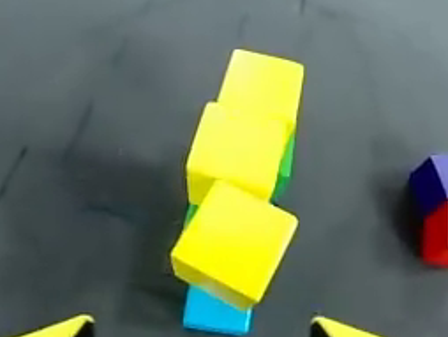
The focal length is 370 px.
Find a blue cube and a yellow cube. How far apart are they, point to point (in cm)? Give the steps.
Blue cube: pixel (205, 313), depth: about 15.9 cm
Yellow cube: pixel (228, 254), depth: about 11.1 cm
Difference across the image: about 3.7 cm
Depth difference = 15.9 - 11.1 = 4.8 cm
Distance = sqrt(difference across the image^2 + depth difference^2) = sqrt(3.7^2 + 4.8^2) = 6.1 cm
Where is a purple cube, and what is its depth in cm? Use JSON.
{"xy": [440, 180], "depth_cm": 19.3}
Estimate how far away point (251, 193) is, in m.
0.124
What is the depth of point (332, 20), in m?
0.295
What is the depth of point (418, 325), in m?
0.183
